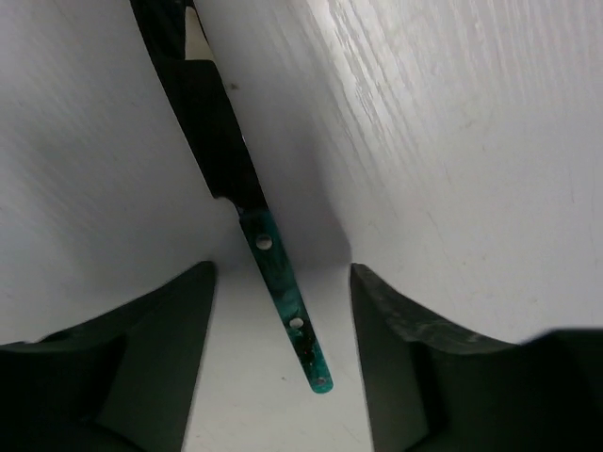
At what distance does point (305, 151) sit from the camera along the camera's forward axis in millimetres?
131

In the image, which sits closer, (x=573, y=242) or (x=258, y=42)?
(x=258, y=42)

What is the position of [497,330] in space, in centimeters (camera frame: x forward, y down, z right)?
(19.9, 5.5, 11.0)

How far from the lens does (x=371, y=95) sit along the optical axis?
0.403 ft

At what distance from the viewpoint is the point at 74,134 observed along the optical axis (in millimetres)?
118

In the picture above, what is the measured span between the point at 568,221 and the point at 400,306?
11.8 cm

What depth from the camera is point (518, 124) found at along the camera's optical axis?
135mm

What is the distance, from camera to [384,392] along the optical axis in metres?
0.089

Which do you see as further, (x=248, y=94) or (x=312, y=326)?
(x=312, y=326)

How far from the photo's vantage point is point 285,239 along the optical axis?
150 mm

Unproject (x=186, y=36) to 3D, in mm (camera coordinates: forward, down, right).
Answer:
(105, -55, -31)

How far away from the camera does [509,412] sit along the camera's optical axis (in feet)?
0.142

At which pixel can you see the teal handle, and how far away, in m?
(285,303), 0.160 m

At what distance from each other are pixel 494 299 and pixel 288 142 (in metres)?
0.134

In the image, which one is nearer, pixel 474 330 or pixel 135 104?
pixel 135 104

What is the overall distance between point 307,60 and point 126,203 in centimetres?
8.0

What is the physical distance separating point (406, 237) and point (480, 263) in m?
0.042

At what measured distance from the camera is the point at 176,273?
153 millimetres
